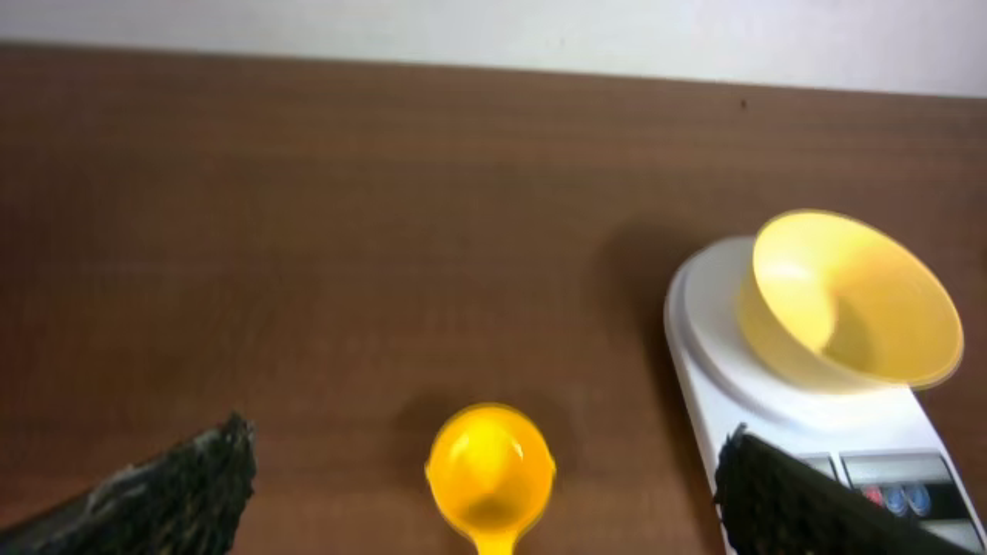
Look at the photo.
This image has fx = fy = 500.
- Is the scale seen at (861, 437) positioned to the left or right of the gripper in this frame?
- Relative to my fingers, the scale seen at (861, 437) is on my right.
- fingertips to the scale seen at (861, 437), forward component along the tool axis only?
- For the fingertips to be even with the scale seen at (861, 437), the arm must advance 6.3 inches.
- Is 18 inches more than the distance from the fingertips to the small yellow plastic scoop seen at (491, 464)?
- Yes
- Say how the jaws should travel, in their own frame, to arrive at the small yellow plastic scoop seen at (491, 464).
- In the tool frame, the offset from the fingertips to the small yellow plastic scoop seen at (491, 464) is 0.1 inches left, 5.8 inches down and 5.4 inches forward.
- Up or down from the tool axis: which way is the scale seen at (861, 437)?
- In the end effector's frame, pointing straight at the scale seen at (861, 437) requires the gripper to move down.
